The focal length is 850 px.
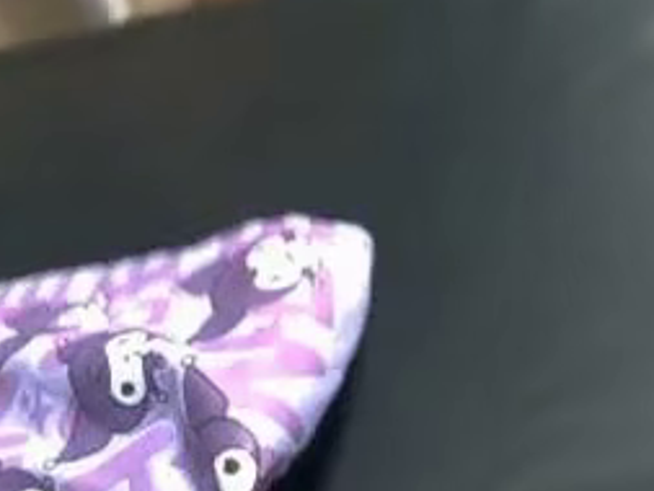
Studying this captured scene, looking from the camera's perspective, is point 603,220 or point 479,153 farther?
point 479,153

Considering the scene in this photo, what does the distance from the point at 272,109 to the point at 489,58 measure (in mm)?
104

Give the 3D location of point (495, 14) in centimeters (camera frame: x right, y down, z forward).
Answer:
(7.1, -10.0, 39.8)

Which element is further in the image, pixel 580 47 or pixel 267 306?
pixel 580 47

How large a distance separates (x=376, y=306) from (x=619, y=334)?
0.260 ft

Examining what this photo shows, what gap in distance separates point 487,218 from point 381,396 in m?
0.078

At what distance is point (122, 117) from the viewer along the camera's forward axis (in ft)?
1.595

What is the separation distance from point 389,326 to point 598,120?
0.107 meters

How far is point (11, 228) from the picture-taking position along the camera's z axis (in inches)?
17.62

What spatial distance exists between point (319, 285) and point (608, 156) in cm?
11.1

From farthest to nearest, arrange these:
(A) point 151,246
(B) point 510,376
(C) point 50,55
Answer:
(C) point 50,55 → (A) point 151,246 → (B) point 510,376

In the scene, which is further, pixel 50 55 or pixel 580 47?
pixel 50 55

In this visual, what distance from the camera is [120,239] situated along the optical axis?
393mm

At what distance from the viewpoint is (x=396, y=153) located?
35.5 cm

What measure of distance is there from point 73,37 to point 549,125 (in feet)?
1.329

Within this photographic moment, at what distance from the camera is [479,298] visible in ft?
0.921

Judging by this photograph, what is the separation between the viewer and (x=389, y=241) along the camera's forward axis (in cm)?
31.7

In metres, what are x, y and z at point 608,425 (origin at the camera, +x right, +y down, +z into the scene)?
(0.072, 0.047, 0.232)

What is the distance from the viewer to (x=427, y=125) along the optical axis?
1.177 feet

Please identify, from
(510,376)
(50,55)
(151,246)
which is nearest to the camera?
(510,376)

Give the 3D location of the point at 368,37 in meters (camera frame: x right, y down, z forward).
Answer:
(0.018, -0.100, 0.431)

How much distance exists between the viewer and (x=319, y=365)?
25.0 cm

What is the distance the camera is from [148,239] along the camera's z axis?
1.256 ft
